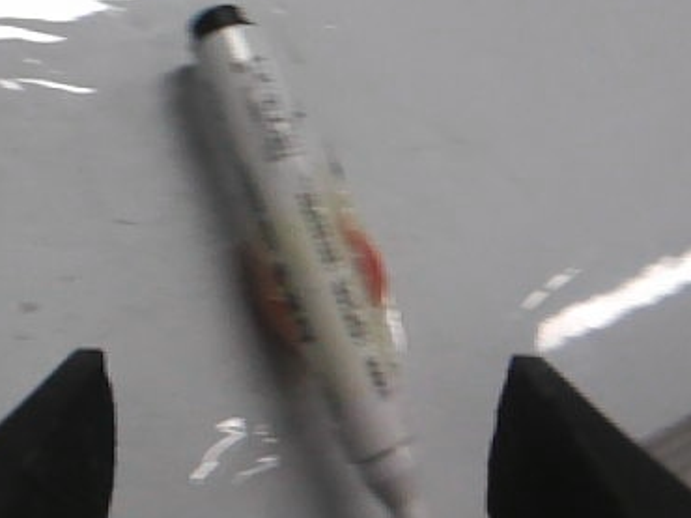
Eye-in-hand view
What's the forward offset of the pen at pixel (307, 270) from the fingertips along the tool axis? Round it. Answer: Around 0.08 m
